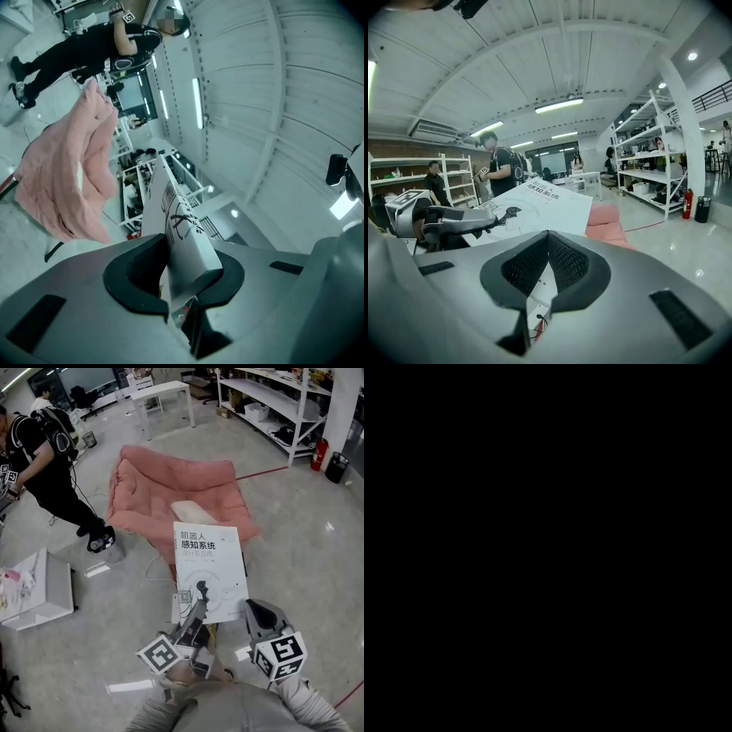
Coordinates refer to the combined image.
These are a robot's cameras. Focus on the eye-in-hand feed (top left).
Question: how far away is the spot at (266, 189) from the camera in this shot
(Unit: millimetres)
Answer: Its depth is about 1934 mm.

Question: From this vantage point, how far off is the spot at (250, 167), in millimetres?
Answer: Somewhere near 2159 mm.

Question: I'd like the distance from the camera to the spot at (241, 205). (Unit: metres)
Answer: The camera is 2.430 m from the spot at (241, 205).

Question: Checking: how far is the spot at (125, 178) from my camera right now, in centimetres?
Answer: Close to 272.3 cm.

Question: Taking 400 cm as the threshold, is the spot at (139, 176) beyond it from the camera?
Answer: no

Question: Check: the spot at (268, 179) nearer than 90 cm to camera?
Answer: no

